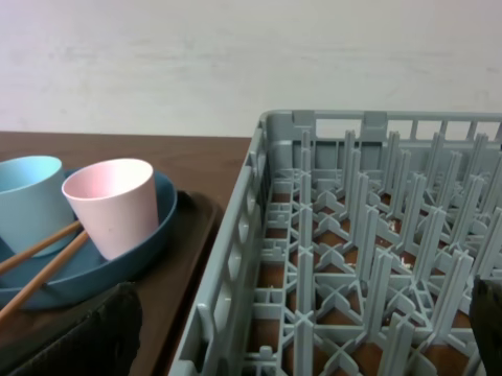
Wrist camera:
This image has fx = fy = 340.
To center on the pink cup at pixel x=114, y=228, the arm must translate left.
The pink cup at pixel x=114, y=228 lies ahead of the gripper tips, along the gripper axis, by 18 centimetres.
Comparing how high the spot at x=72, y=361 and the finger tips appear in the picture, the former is lower.
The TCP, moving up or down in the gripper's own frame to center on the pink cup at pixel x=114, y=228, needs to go 9 centimetres down.
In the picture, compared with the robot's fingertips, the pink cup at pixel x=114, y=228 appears higher.
